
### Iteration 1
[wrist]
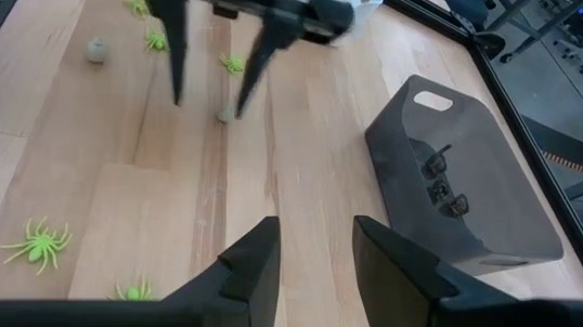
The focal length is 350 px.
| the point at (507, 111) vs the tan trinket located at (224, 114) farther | the point at (507, 111) |
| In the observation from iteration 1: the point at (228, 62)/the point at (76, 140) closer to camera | the point at (76, 140) |
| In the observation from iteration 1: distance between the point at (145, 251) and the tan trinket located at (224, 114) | 0.147 m |

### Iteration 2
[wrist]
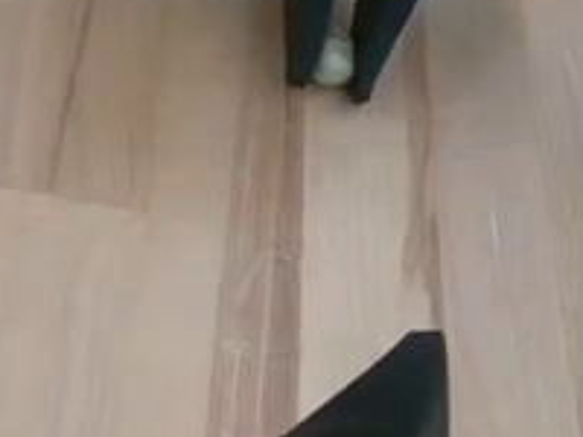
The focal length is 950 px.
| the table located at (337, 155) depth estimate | 0.317 m |

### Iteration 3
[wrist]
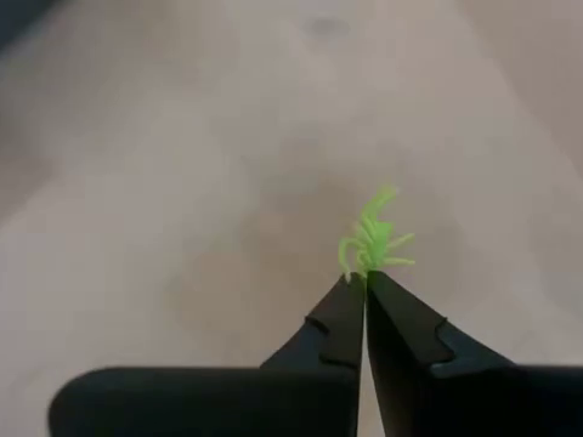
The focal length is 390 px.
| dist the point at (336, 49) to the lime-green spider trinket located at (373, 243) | 0.067 m |
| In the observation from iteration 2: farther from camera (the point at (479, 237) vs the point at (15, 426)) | the point at (479, 237) |

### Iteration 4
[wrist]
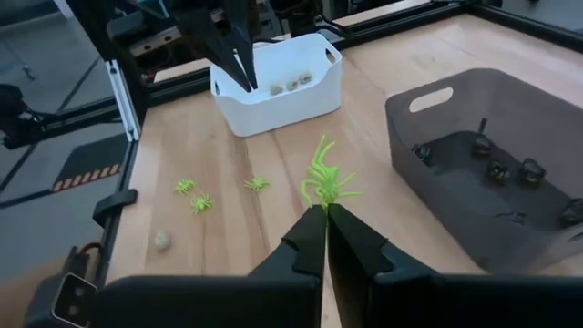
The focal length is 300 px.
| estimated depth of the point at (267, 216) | 0.345 m |
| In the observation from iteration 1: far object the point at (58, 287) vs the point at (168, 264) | the point at (168, 264) |
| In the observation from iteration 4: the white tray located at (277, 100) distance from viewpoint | 0.431 m |
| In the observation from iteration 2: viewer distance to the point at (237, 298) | 0.278 m |
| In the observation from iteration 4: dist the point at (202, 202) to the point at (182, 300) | 0.358 m |
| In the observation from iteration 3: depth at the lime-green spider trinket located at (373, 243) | 0.137 m |
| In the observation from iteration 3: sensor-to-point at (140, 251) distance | 0.141 m |
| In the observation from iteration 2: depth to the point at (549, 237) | 0.331 m |
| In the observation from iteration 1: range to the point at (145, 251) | 0.230 m |
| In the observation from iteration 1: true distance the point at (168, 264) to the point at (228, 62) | 0.220 m |
